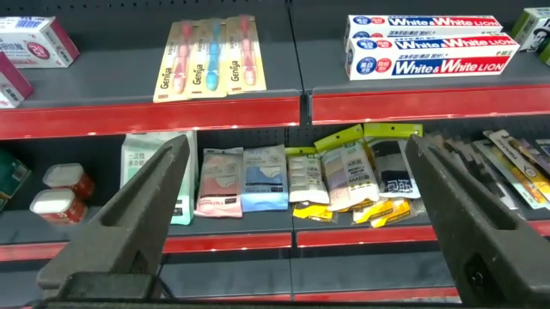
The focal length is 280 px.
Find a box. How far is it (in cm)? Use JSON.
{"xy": [37, 45], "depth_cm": 39.8}
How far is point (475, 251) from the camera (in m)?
0.081
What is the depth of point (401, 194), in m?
0.640
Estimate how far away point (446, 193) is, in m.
0.096
